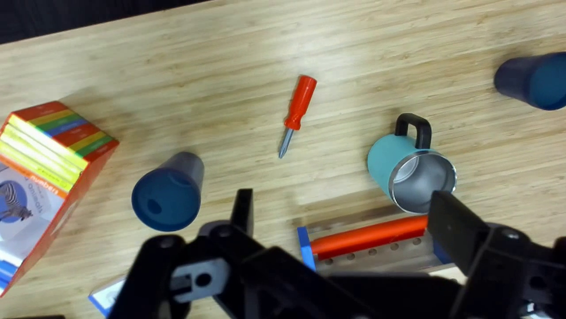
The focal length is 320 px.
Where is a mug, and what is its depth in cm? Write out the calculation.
Position in the image: (411, 171)
Edges: (382, 190), (431, 148)
Size in the image = sqrt((431 - 382)^2 + (190 - 148)^2) = 65 px
Physical size: about 9.0 cm
Distance from the camera = focal length * physical size / size in the image = 320 * 9.0 / 65 = 44.3 cm
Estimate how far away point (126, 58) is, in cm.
47.5
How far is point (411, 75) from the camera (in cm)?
51.2
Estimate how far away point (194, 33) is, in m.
0.471
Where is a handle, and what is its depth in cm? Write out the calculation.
Position in the image: (307, 82)
Edges: (291, 128), (309, 76)
Size in the image = sqrt((309 - 291)^2 + (128 - 76)^2) = 55 px
Physical size: about 8.2 cm
Distance from the camera = focal length * physical size / size in the image = 320 * 8.2 / 55 = 47.7 cm
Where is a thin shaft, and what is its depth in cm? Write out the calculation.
Position in the image: (289, 131)
Edges: (279, 158), (290, 129)
Size in the image = sqrt((290 - 279)^2 + (158 - 129)^2) = 31 px
Physical size: about 5.1 cm
Distance from the camera = focal length * physical size / size in the image = 320 * 5.1 / 31 = 52.6 cm
